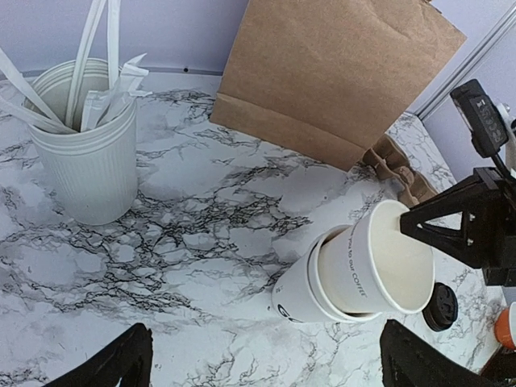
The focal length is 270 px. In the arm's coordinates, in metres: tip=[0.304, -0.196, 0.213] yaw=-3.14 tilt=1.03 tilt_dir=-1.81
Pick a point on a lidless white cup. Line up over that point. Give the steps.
Lidless white cup: at (366, 282)
Going straight down, the gripper lands at: (196, 343)
Offset right in the picture ≈ 0.086 m
Offset up in the picture ≈ 0.036 m
Picture right, in the arm's axes = (cos(yaw), sin(yaw)) = (cos(-3.14), sin(-3.14)) = (-1.000, -0.002)
Picture up, in the arm's axes = (-sin(yaw), cos(yaw)) = (0.002, -1.000)
Move = offset right · picture right + offset up · picture up = 0.086 · (-1.000, -0.002) + 0.036 · (0.002, -1.000) = (-0.086, -0.036) m
Target = tip + move = (0.304, -0.196) + (-0.086, -0.036) = (0.218, -0.232) m
Length of the move = √((-0.086)² + (-0.036)²) = 0.093 m
Already lined up (within 0.02 m)? 0.093 ≥ 0.02, so no
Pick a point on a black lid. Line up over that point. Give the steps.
Black lid: at (441, 310)
Going straight down, the gripper lands at: (196, 343)
Offset right in the picture ≈ 0.389 m
Offset up in the picture ≈ 0.025 m
Picture right, in the arm's axes = (cos(yaw), sin(yaw)) = (cos(-3.14), sin(-3.14)) = (-1.000, -0.002)
Picture up, in the arm's axes = (-sin(yaw), cos(yaw)) = (0.002, -1.000)
Move = offset right · picture right + offset up · picture up = 0.389 · (-1.000, -0.002) + 0.025 · (0.002, -1.000) = (-0.389, -0.026) m
Target = tip + move = (0.304, -0.196) + (-0.389, -0.026) = (-0.085, -0.222) m
Length of the move = √((-0.389)² + (-0.026)²) = 0.390 m
Already lined up (within 0.02 m)? 0.390 ≥ 0.02, so no
